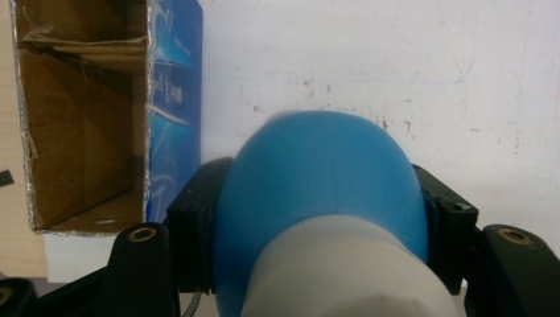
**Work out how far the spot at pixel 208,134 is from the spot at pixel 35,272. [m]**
0.34 m

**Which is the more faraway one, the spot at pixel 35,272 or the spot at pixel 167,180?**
The spot at pixel 35,272

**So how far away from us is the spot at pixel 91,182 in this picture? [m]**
0.31 m

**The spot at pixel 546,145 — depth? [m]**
0.41 m

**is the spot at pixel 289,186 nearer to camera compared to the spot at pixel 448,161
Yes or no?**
Yes

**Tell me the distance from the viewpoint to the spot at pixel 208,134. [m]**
0.40 m

